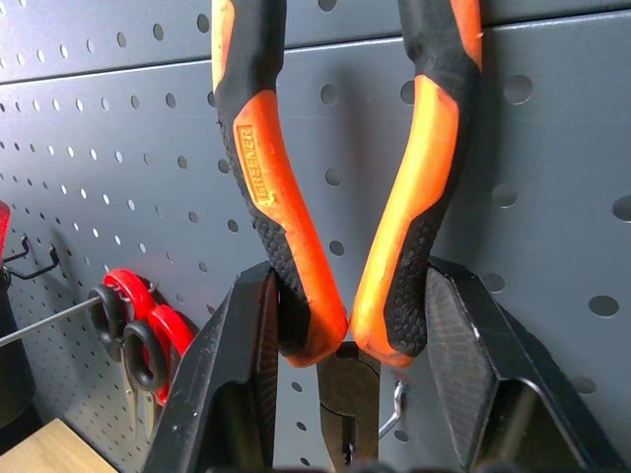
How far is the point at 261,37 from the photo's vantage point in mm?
71

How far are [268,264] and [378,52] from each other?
0.061m

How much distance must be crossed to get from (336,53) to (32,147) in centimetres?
21.6

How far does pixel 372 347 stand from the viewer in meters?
0.085

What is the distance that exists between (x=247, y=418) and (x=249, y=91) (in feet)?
0.190

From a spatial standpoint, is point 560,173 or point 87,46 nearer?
point 560,173

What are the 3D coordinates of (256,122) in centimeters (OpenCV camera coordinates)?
(-1.0, -2.2, 7.4)

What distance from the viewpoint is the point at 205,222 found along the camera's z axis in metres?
0.161

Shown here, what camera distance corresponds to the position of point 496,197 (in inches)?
3.83

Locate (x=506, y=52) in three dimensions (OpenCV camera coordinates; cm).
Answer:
(4.2, -4.0, 8.3)

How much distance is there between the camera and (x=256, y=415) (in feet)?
0.209

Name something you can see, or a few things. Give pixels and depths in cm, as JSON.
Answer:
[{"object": "small metal hook", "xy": [398, 409], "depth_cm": 14.0}]

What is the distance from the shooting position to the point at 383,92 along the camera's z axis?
0.102 metres

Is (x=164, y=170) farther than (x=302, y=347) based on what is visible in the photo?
Yes

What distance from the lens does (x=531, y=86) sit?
84mm

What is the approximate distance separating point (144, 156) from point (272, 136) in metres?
0.114

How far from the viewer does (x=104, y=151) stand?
18.6 centimetres
